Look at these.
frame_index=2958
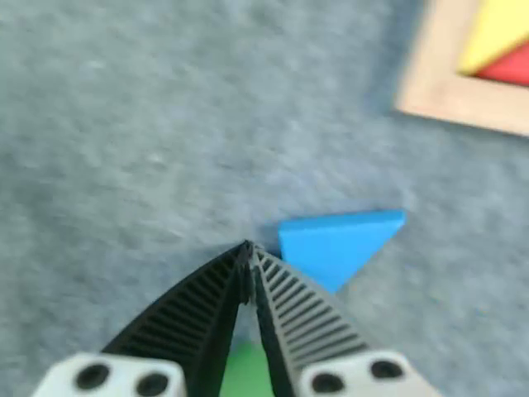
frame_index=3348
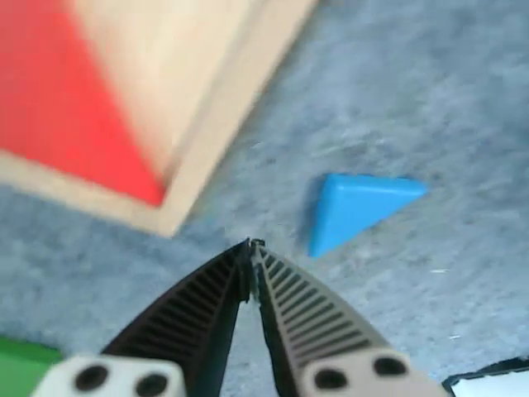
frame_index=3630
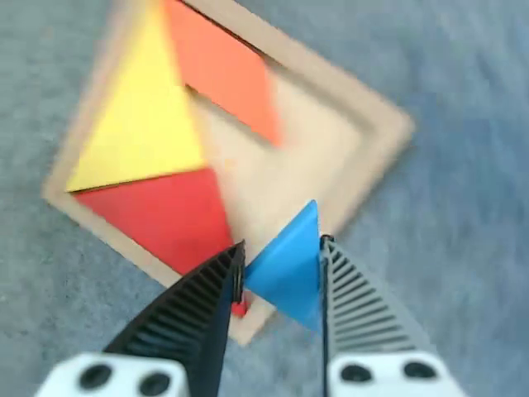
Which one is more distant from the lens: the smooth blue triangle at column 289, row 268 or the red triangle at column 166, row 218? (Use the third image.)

the red triangle

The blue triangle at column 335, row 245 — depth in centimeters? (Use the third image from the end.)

about 10.1 centimeters

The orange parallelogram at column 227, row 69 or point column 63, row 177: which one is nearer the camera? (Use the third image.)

the orange parallelogram at column 227, row 69

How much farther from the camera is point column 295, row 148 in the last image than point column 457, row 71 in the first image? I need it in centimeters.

7.9 centimeters

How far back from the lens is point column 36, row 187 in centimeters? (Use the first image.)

about 10.7 centimeters

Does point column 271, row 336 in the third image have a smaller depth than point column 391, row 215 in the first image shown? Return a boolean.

false

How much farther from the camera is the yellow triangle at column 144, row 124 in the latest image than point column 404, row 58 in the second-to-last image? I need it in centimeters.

5.1 centimeters

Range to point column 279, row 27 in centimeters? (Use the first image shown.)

about 8.5 centimeters

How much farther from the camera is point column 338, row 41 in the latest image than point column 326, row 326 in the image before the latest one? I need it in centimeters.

6.0 centimeters

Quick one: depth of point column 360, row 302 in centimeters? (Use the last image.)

about 9.4 centimeters

